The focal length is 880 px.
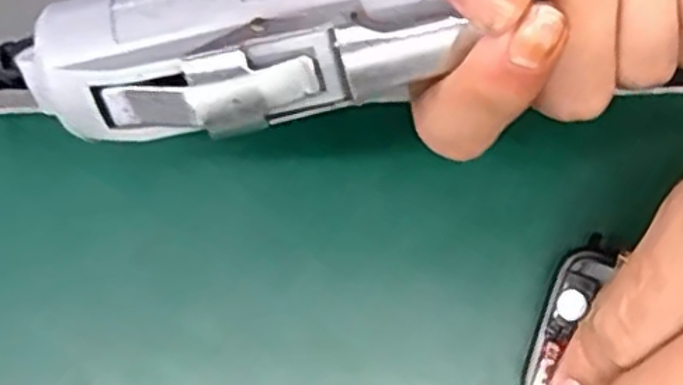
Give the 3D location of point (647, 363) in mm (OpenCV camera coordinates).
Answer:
(59, 34, 167)

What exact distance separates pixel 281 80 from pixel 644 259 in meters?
0.082

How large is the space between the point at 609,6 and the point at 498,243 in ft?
0.259

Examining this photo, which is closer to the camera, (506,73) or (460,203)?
(506,73)

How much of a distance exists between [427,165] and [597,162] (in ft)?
0.157

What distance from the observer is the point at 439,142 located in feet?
0.644

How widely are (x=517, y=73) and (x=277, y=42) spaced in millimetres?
50

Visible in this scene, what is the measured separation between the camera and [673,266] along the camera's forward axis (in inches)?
6.03

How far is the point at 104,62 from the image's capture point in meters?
0.192

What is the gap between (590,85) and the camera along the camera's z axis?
188 millimetres

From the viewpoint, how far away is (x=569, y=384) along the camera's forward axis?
8.10 inches

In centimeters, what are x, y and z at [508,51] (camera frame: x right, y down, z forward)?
(3.3, -2.8, 17.1)

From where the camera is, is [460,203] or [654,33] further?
[460,203]

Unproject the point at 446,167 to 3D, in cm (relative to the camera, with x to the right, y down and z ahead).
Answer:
(2.9, -0.7, 24.4)

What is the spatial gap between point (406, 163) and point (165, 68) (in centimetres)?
8.1

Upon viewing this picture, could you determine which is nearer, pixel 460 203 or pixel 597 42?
pixel 597 42

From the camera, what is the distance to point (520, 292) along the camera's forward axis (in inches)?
9.12

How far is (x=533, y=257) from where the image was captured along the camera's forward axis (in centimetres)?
23.3

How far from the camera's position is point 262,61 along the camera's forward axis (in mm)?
185

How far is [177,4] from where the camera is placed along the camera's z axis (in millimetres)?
196

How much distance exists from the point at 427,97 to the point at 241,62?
0.040 meters
